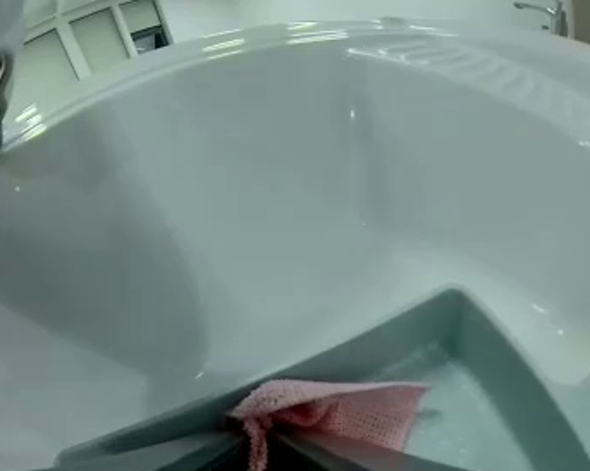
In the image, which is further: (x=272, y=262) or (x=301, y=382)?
(x=272, y=262)

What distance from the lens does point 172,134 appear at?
0.392 feet

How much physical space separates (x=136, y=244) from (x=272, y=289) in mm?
84

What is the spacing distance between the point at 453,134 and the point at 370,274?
10.2 cm

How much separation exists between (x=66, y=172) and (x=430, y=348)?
0.18m

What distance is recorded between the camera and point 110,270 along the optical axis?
0.351 feet

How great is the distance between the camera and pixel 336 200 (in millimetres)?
182

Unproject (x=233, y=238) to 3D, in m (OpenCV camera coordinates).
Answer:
(-0.034, 0.001, 0.144)

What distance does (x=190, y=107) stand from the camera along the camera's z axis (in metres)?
0.12

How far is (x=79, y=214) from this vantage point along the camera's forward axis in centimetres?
9.7

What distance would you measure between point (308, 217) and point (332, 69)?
0.344ft

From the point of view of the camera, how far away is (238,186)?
14.3 centimetres

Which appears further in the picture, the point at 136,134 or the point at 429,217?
the point at 429,217

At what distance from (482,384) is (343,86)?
0.19 m

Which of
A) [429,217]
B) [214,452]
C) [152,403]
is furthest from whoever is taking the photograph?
[429,217]

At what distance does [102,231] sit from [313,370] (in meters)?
0.11

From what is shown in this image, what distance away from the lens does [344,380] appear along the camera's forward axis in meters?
0.10

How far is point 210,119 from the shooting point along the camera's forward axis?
0.427 feet

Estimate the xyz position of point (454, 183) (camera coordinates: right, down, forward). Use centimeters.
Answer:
(10.0, -3.6, 15.8)

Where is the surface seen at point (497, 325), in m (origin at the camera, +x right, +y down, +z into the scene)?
(0.073, 0.028, 0.078)

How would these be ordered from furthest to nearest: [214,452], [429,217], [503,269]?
[429,217] → [503,269] → [214,452]

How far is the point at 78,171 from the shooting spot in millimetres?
95
